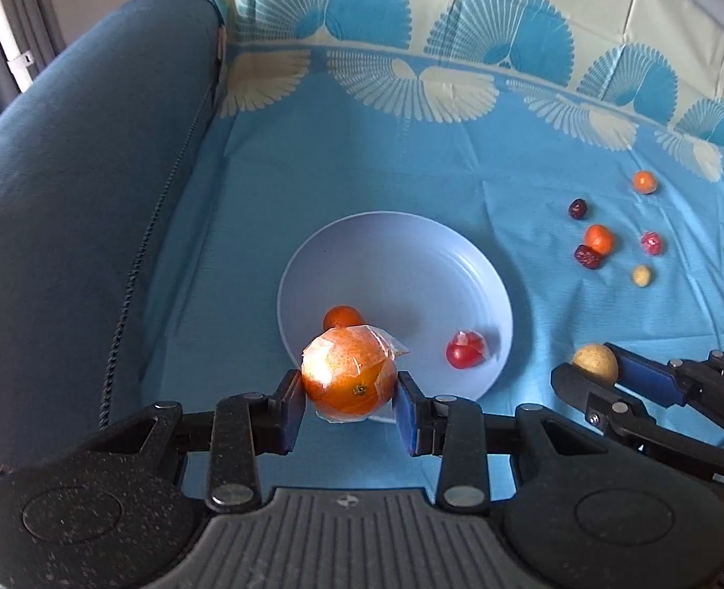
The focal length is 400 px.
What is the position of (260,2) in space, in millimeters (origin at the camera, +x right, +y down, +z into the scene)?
(-137, -400, 420)

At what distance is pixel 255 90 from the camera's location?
0.47m

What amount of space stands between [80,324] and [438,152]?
406 millimetres

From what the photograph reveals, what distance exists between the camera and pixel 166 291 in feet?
1.00

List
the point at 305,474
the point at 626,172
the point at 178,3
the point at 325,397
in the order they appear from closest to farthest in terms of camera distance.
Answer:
the point at 325,397
the point at 305,474
the point at 178,3
the point at 626,172

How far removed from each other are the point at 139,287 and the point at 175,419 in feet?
0.80

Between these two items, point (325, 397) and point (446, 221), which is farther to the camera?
point (446, 221)

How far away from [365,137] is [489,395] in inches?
12.61

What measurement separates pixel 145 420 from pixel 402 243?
0.29 m

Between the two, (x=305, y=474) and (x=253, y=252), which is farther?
(x=253, y=252)

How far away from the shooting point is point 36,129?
0.20m

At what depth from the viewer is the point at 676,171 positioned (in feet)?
1.63

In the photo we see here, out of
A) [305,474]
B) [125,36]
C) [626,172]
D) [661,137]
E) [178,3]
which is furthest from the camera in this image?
[661,137]

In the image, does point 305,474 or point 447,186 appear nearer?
point 305,474

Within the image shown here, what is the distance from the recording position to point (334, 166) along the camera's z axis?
41.1 cm

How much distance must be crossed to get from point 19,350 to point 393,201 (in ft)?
1.15

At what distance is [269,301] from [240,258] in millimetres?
51

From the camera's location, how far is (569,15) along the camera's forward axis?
1.467ft

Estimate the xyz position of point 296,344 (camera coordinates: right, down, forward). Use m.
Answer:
(-0.048, 0.036, 0.283)

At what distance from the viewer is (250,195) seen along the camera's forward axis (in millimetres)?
372

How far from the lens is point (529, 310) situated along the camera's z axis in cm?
33.7

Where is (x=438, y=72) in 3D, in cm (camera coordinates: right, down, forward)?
(11.7, -33.3, 52.0)

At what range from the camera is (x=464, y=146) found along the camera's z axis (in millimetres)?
454
